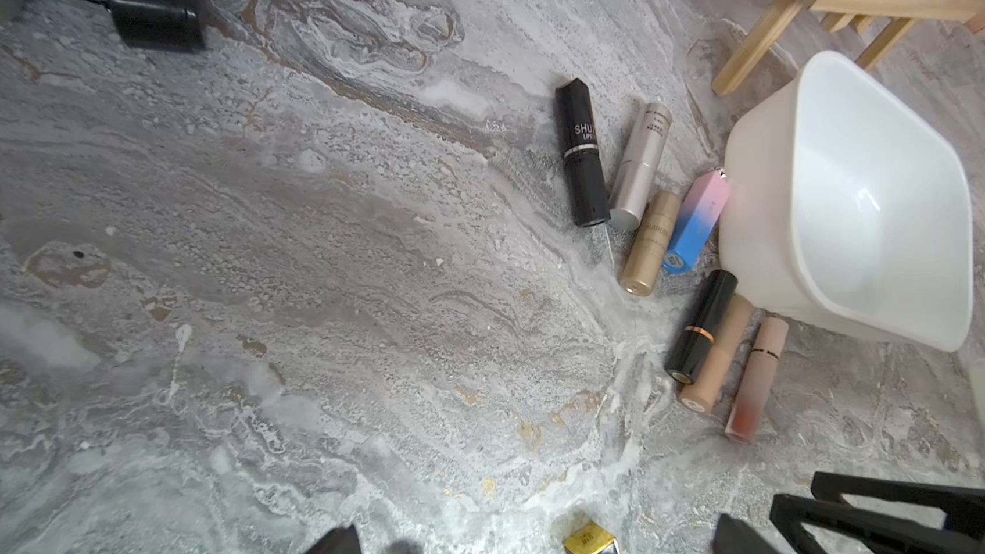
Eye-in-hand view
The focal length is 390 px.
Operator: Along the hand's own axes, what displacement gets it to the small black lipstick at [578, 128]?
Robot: 0.024 meters to the right, 0.077 meters up, 0.179 meters forward
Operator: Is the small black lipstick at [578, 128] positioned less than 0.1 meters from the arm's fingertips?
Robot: no
